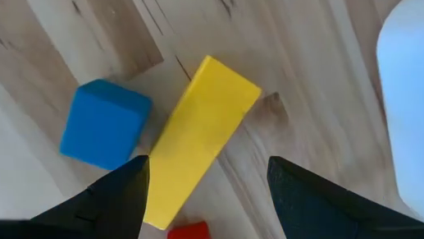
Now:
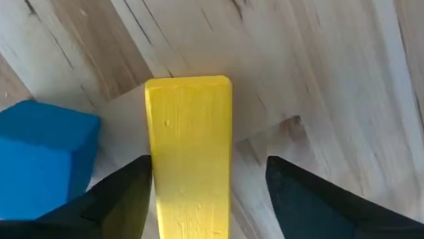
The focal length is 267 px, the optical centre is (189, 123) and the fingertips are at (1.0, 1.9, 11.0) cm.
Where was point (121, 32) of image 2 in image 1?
[141, 26]
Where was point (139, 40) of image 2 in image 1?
[154, 32]
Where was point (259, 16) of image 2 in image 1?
[244, 16]
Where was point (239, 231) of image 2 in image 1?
[232, 192]
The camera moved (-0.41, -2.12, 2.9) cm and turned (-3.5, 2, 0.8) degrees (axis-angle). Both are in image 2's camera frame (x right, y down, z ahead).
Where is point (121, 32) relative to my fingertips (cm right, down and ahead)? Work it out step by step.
Match in image 1: (141, 26)
Lens distortion: small
With the camera's turn undone = (141, 26) rotated by (3.5, -2, -0.8) degrees = (128, 7)
Shift in y = 7 - 32 = -25 px
Pixels from centre = 7 - 123 = -116 px
Depth = (focal length · move down - pixels from centre · move ahead) / shift = (267 · (-2.12) - (-116) · 2.9) / (-25) = (-566.04 - (-336.4)) / (-25) = -229.64 / (-25) = 9.2 cm
Right of the camera = (x - centre x) · depth / focal length = (121 - 189) · 9.2 / 267 = -2.3 cm
Down from the camera = (y - centre y) · depth / focal length = (32 - 123) · 9.2 / 267 = -3.1 cm
Offset = (right, down, depth) - fingertips = (-2.3, -3.1, 9.2) - (1.0, 1.9, 11.0) = (-3.3, -5.0, -1.8) cm
Between the fingers? no
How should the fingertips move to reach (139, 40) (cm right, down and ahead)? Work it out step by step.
Match in image 1: (154, 32)
Lens distortion: small
With the camera's turn undone = (154, 32) rotated by (3.5, -2, -0.8) degrees = (142, 13)
Shift in y = 13 - 40 = -27 px
Pixels from centre = 13 - 123 = -110 px
Depth = (focal length · move down - pixels from centre · move ahead) / shift = (267 · (-2.12) - (-110) · 2.9) / (-27) = (-566.04 - (-319)) / (-27) = -247.04 / (-27) = 9.1 cm
Right of the camera = (x - centre x) · depth / focal length = (139 - 189) · 9.1 / 267 = -1.7 cm
Down from the camera = (y - centre y) · depth / focal length = (40 - 123) · 9.1 / 267 = -2.8 cm
Offset = (right, down, depth) - fingertips = (-1.7, -2.8, 9.1) - (1.0, 1.9, 11.0) = (-2.7, -4.7, -1.9) cm
Between the fingers? no
